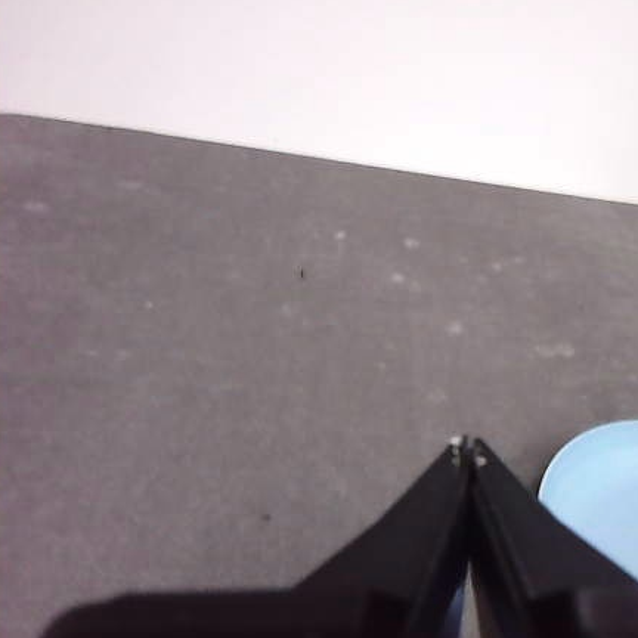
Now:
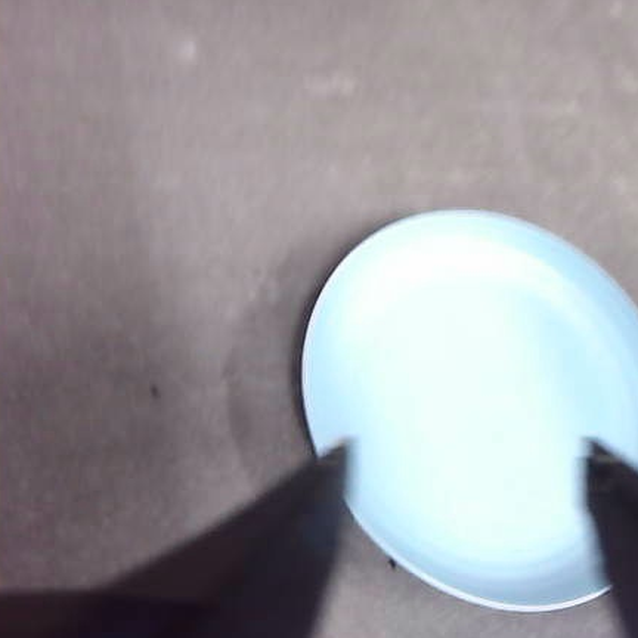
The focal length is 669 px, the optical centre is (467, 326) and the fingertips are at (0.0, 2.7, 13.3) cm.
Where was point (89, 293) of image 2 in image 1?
[377, 459]
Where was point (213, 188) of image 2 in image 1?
[468, 404]
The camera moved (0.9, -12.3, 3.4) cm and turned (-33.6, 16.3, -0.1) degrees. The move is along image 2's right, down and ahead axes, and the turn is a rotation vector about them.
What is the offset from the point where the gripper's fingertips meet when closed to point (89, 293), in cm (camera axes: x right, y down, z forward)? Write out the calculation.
Match in image 1: (377, 459)
Lens distortion: small
Without the rotation = (377, 459) rotated by (33.6, -16.3, 0.1) degrees = (151, 41)
Disparity in y = 41 − 293 = -252 px
Pixels from centre = 41 − 326 = -285 px
Depth = (focal length × move down − pixels from centre × move ahead) ÷ disparity = (669 × (-12.3) − (-285) × 3.4) ÷ (-252) = (-8228.7 − (-969)) ÷ (-252) = -7259.7 ÷ (-252) = 28.8 cm
Right of the camera = (x − centre x) × depth ÷ focal length = (89 − 467) × 28.8 ÷ 669 = -16.3 cm
Down from the camera = (y − centre y) × depth ÷ focal length = (293 − 326) × 28.8 ÷ 669 = -1.4 cm
From the fingertips = (right, down, depth) − fingertips = (-16.3, -1.4, 28.8) − (0.0, 2.7, 13.3) = (-16.3, -4.1, 15.5) cm
Would the fingertips close on that exact spot? no
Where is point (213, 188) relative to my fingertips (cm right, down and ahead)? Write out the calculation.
Match in image 1: (468, 404)
Lens distortion: small
Without the rotation = (468, 404) rotated by (33.6, -16.3, 0.1) degrees = (255, -24)
Disparity in y = -24 − 188 = -212 px
Pixels from centre = -24 − 326 = -350 px
Depth = (focal length × move down − pixels from centre × move ahead) ÷ disparity = (669 × (-12.3) − (-350) × 3.4) ÷ (-212) = (-8228.7 − (-1190)) ÷ (-212) = -7038.7 ÷ (-212) = 33.2 cm
Right of the camera = (x − centre x) × depth ÷ focal length = (213 − 467) × 33.2 ÷ 669 = -12.6 cm
Down from the camera = (y − centre y) × depth ÷ focal length = (188 − 326) × 33.2 ÷ 669 = -6.8 cm
From the fingertips = (right, down, depth) − fingertips = (-12.6, -6.8, 33.2) − (0.0, 2.7, 13.3) = (-12.6, -9.5, 19.9) cm
Would the fingertips close on that exact spot? no
